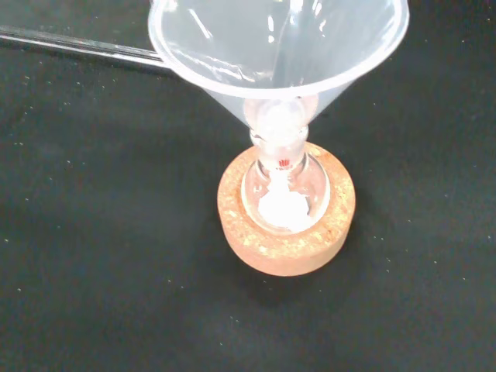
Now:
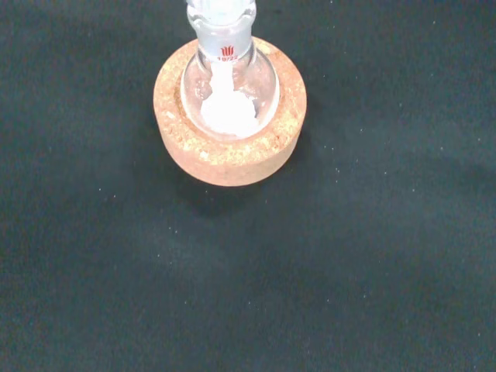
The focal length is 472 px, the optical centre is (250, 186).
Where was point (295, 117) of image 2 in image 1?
[345, 212]
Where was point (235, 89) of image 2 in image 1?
[290, 190]
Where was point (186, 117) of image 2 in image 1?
[246, 215]
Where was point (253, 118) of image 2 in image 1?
[306, 215]
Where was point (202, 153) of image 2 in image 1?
[261, 247]
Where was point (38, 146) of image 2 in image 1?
[117, 243]
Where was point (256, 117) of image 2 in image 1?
[308, 213]
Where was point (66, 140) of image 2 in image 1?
[140, 237]
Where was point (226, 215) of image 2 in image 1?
[283, 305]
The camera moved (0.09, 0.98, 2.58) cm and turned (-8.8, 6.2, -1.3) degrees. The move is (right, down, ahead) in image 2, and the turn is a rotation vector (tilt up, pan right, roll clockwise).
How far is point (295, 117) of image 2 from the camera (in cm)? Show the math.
Same point in image 1: (345, 212)
Lens distortion: small
With the camera's turn undone = (345, 212) rotated by (8.8, -6.2, 1.3) degrees = (293, 141)
Shift in y = 141 - 117 = 24 px
Pixels from centre = 141 - 186 = -45 px
Depth = (focal length * move down - pixels from centre * move ahead) / shift = (472 * 0.98 - (-45) * 2.58) / 24 = (462.56 - (-116.1)) / 24 = 578.66 / 24 = 24.1 cm
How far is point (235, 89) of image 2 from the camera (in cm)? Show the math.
Same point in image 1: (290, 190)
Lens distortion: small
With the camera's turn undone = (290, 190) rotated by (8.8, -6.2, 1.3) degrees = (240, 117)
Shift in y = 117 - 89 = 28 px
Pixels from centre = 117 - 186 = -69 px
Depth = (focal length * move down - pixels from centre * move ahead) / shift = (472 * 0.98 - (-69) * 2.58) / 28 = (462.56 - (-178.02)) / 28 = 640.58 / 28 = 22.9 cm
